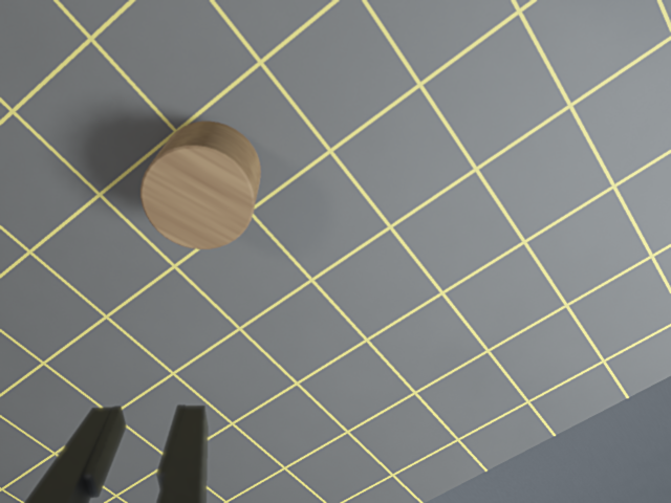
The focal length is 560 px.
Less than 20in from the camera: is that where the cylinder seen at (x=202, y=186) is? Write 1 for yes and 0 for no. 1
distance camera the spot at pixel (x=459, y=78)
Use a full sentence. The spot at pixel (x=459, y=78) lies at roughly 205mm from the camera.
